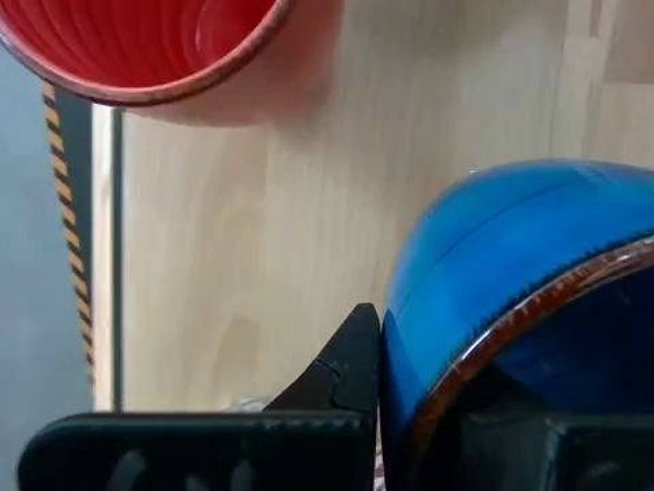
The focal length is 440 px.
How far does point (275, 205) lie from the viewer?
209 millimetres

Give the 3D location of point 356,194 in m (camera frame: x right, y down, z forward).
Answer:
(0.014, -0.023, 0.202)

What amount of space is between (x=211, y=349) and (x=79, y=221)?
1111 millimetres

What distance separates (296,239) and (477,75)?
0.356 ft

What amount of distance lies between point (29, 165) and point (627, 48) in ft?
4.414

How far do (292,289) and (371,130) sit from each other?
0.083 metres

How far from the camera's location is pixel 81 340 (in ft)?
4.025

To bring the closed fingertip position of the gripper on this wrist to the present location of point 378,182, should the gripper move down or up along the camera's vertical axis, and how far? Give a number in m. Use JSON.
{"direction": "up", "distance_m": 0.049}

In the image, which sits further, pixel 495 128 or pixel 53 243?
pixel 53 243

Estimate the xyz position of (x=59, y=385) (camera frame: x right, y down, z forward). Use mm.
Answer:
(-745, 389, 1260)

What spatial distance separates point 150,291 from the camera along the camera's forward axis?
22.5 centimetres

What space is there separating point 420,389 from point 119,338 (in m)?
0.211

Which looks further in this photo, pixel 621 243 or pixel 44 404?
pixel 44 404

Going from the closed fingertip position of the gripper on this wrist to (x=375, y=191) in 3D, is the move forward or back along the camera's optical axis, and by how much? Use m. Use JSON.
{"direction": "forward", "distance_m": 0.092}

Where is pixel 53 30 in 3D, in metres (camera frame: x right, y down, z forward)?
(-0.069, -0.055, 0.116)

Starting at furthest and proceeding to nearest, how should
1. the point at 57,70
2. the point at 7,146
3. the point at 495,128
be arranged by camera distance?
the point at 7,146
the point at 495,128
the point at 57,70

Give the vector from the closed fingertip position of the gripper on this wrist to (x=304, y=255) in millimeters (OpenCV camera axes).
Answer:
(-27, -15, 101)

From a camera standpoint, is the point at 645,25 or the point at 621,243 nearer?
the point at 621,243

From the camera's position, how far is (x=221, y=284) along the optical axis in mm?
218

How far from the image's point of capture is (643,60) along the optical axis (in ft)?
0.701

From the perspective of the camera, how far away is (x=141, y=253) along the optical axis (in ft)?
0.733

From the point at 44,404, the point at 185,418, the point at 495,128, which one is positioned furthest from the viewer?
the point at 44,404

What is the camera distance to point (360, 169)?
0.200 metres

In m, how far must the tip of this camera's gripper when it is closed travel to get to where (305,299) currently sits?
0.107

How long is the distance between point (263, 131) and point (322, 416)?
184 millimetres

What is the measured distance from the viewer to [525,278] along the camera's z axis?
0.063 meters

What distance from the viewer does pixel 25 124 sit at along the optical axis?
1.172 metres
